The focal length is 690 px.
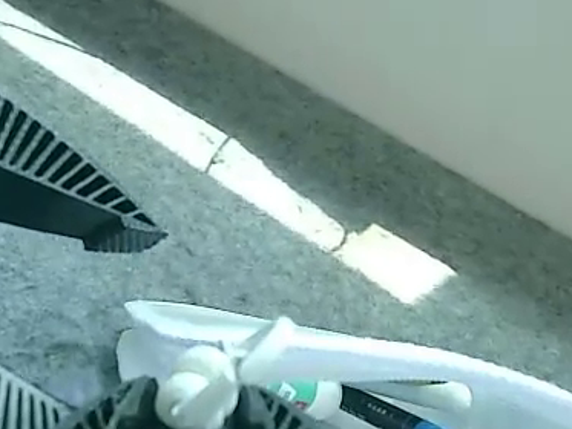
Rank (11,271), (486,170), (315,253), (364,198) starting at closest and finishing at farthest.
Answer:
1. (11,271)
2. (315,253)
3. (364,198)
4. (486,170)

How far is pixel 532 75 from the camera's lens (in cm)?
46.6

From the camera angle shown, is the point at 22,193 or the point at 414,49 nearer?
the point at 22,193

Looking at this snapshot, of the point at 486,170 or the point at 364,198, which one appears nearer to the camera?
the point at 364,198

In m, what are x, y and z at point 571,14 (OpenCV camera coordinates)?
(0.169, -0.118, 0.438)

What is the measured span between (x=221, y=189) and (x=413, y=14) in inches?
6.99

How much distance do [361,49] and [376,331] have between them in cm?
21.6

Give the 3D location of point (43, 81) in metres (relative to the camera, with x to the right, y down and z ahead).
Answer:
(-0.151, -0.082, 0.428)

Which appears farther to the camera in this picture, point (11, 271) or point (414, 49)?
point (414, 49)

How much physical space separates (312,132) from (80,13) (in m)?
0.184

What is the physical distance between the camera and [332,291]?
1.291 ft

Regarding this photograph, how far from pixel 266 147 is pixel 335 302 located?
127 millimetres

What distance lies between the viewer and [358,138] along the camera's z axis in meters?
0.509

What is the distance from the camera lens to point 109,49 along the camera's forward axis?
476 millimetres

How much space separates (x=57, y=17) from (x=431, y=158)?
0.934ft

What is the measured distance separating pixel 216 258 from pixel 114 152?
0.303 feet

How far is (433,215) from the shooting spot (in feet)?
1.567

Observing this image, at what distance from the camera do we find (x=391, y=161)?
504 mm

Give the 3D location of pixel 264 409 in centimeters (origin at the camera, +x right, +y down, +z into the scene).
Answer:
(-0.3, 3.2, 11.2)

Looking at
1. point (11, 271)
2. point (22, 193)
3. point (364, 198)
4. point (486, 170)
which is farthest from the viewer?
point (486, 170)

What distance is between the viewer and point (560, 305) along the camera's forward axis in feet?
1.506

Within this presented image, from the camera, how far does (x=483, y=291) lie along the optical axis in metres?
0.442

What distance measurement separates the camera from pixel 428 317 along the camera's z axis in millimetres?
408
